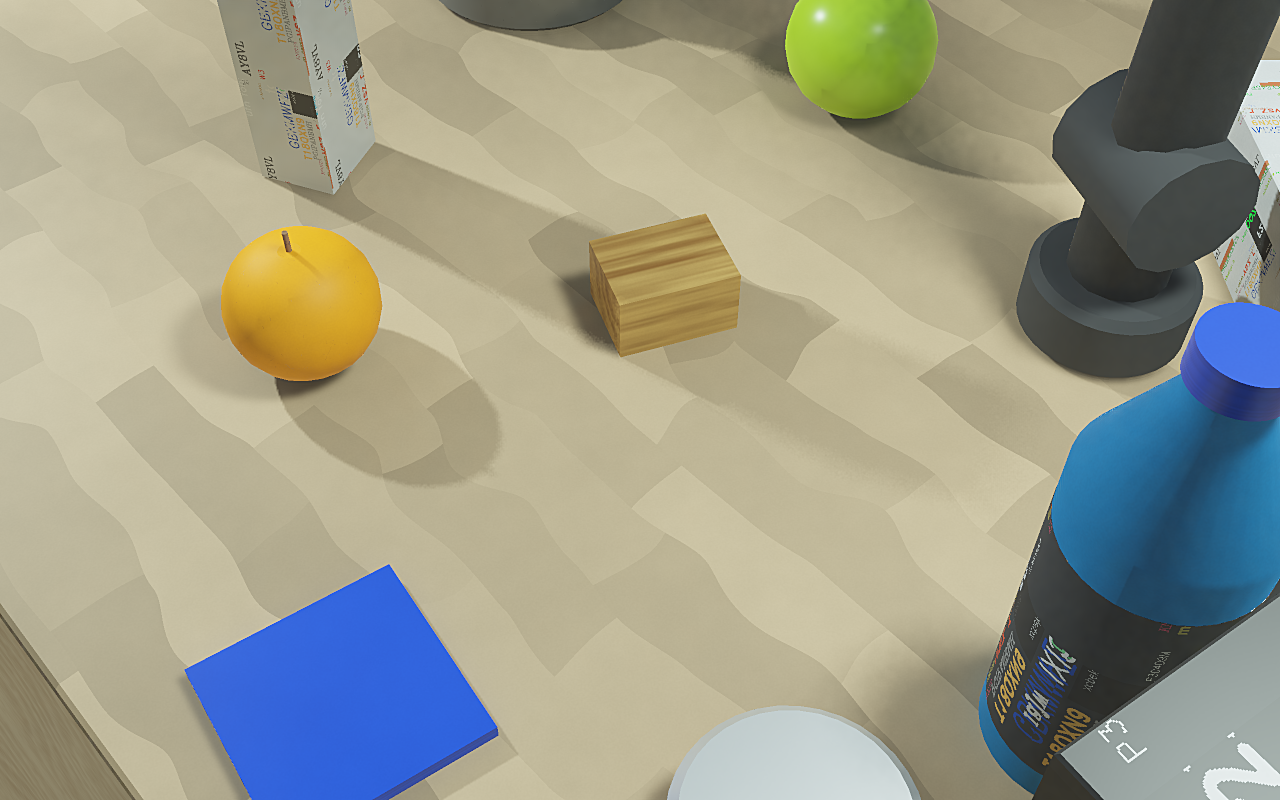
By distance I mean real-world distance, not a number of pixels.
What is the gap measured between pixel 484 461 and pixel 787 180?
228 millimetres

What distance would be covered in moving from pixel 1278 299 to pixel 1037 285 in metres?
0.103

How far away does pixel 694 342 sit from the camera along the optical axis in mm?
640

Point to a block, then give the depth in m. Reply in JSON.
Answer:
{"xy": [664, 284], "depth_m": 0.617}

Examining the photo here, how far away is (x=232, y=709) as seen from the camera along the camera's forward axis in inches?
20.16

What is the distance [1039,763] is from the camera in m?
0.483

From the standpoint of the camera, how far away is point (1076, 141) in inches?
22.85

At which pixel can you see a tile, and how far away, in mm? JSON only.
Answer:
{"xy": [342, 699], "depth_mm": 515}

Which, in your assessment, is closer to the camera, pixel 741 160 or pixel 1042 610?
pixel 1042 610

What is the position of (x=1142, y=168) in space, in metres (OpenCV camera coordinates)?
(0.195, -0.090, 0.551)

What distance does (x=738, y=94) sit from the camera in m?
0.759

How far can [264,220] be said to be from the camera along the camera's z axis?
693 mm

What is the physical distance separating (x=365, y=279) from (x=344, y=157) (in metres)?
0.129

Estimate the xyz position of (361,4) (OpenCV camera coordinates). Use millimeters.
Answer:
(-160, -227, 812)

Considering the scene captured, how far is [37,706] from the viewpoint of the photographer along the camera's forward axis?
1485 millimetres

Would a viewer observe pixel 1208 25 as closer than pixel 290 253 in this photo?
Yes

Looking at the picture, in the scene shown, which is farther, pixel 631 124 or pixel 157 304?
pixel 631 124

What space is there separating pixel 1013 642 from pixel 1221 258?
28.9 centimetres

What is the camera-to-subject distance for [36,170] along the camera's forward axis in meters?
0.717
